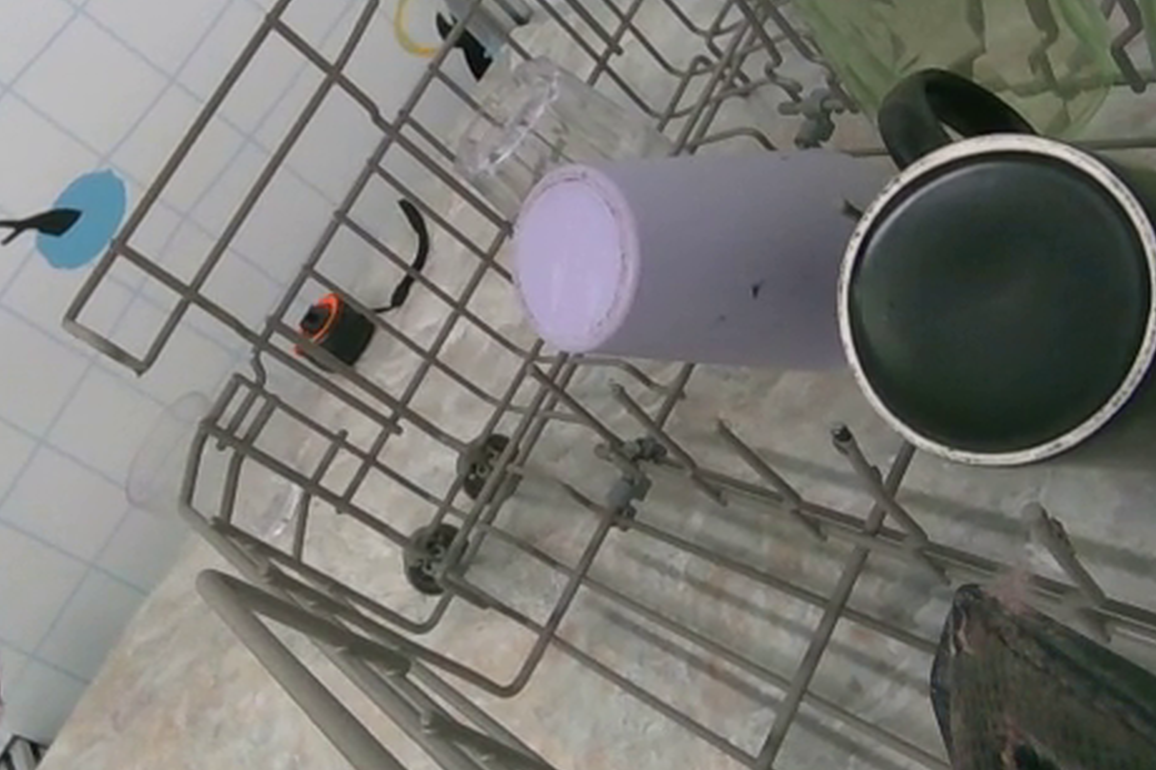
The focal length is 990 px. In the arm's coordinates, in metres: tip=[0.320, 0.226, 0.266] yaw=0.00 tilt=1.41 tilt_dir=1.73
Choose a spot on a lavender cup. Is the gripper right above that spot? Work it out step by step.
Lavender cup: pixel (703, 259)
Going straight down, the gripper lands: below the picture
Error right in the picture ≈ -0.010 m
Error up in the picture ≈ 0.180 m
Picture right, in the arm's axes = (cos(yaw), sin(yaw)) = (cos(0.00), sin(0.00)) = (1.000, 0.000)
Picture up, in the arm's axes = (-sin(yaw), cos(yaw)) = (0.000, 1.000)
Move = error right * picture right + error up * picture up = -0.010 * (1.000, 0.000) + 0.180 * (0.000, 1.000) = (-0.010, 0.180) m
Goal = tip + move = (0.320, 0.226) + (-0.010, 0.180) = (0.310, 0.406) m
Distance to move = sqrt((-0.010)^2 + 0.180^2) = 0.180 m
Lined up (within 0.02 m)? 0.180 >= 0.02, so no
